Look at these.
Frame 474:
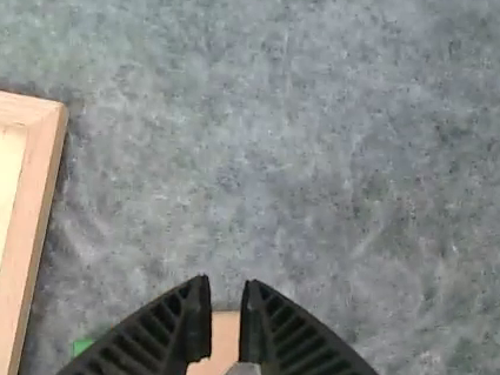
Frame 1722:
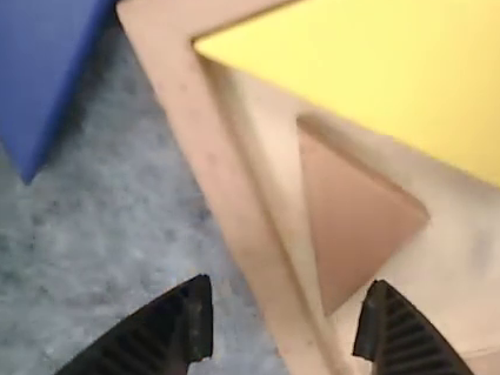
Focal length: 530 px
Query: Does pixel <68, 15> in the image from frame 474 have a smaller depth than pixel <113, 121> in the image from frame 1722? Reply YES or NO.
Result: NO
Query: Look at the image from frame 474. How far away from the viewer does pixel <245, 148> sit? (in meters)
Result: About 0.196 m
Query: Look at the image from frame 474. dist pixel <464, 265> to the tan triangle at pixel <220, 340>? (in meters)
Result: About 0.094 m
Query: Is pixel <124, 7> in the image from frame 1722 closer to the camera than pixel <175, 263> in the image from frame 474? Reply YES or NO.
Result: YES
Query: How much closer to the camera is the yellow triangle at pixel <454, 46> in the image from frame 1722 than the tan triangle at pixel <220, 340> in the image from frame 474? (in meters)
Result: 0.089 m
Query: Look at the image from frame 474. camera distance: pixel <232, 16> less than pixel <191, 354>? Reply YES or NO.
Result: NO
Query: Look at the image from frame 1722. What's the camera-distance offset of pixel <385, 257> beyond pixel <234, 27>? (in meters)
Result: About 0.023 m
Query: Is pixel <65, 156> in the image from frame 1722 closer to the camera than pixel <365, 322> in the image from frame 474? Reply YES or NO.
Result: YES
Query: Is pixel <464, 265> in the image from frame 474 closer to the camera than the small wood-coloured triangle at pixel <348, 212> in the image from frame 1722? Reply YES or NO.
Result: NO
